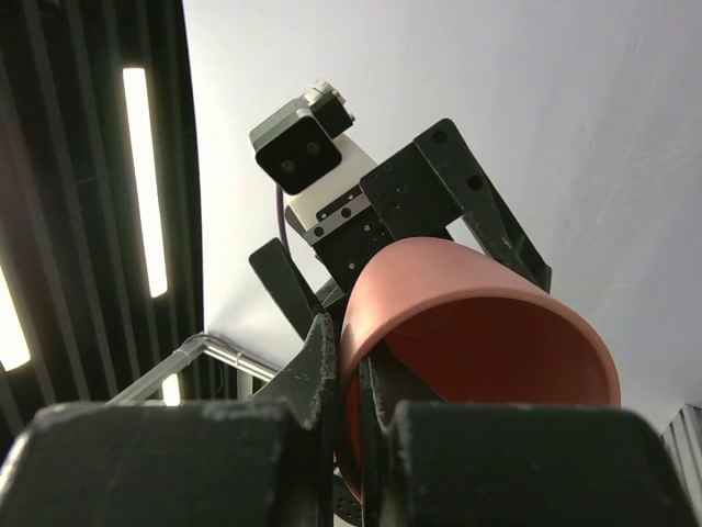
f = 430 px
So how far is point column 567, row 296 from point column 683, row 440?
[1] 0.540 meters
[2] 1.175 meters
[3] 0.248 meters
[3] 0.248 meters

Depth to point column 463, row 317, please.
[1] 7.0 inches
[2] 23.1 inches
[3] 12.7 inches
[1] 7.0 inches

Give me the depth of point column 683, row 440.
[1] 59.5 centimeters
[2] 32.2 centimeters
[1] 59.5 centimeters

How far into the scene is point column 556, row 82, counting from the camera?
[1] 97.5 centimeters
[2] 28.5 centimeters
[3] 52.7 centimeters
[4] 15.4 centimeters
[3] 52.7 centimeters

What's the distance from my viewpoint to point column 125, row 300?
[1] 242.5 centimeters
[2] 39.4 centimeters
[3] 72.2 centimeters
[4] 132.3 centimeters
[1] 242.5 centimeters

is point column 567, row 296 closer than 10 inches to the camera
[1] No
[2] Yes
[1] No

